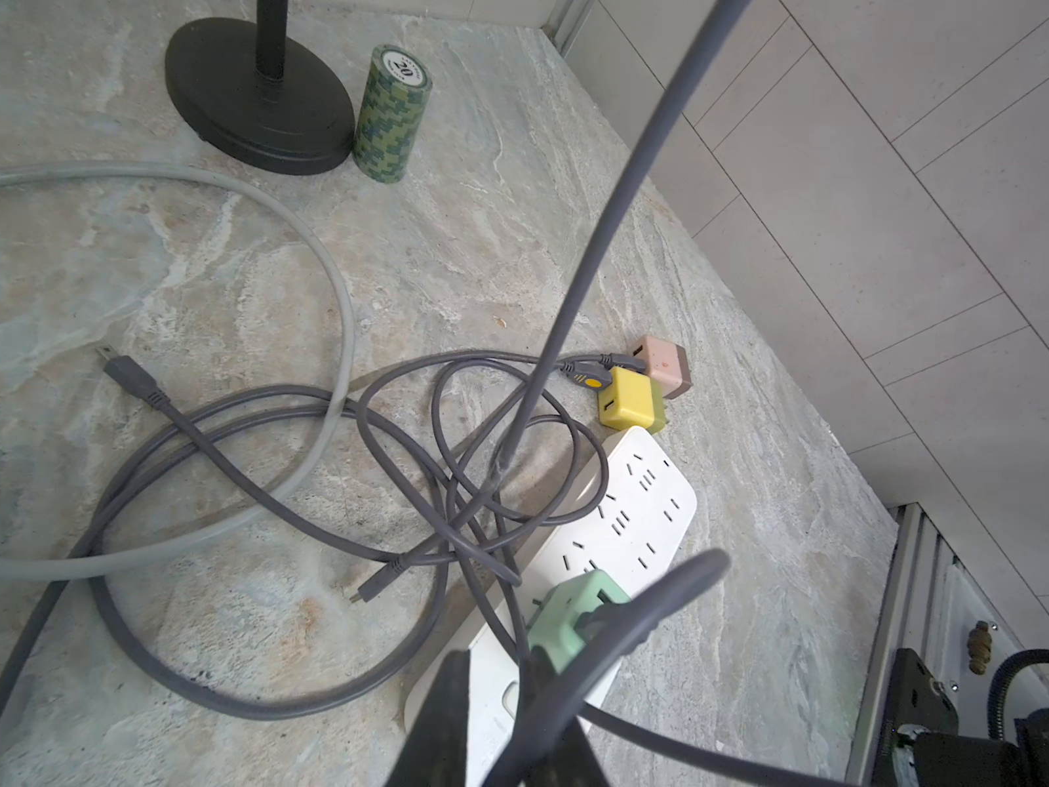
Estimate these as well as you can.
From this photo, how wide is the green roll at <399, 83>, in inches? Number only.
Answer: 1.5
